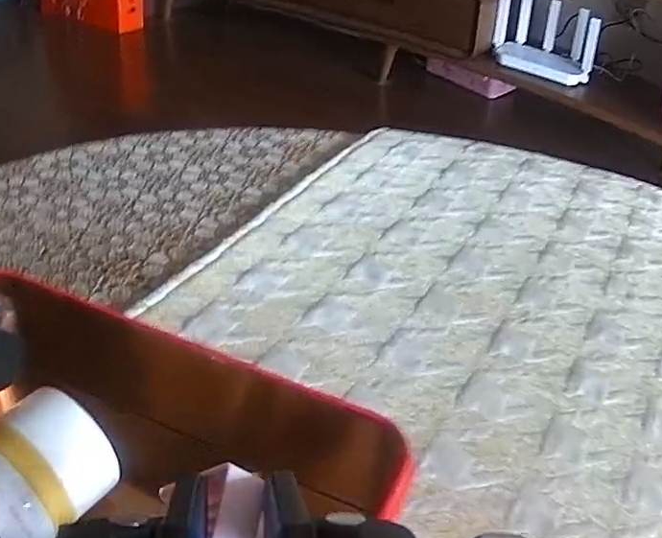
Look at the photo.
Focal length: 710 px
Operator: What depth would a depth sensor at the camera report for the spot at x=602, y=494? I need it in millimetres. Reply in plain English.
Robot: Its depth is about 279 mm.
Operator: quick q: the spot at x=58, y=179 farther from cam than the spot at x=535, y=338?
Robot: Yes
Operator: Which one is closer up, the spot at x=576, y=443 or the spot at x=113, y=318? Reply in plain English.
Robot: The spot at x=113, y=318 is closer.
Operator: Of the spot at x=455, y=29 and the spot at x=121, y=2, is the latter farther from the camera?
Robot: Yes
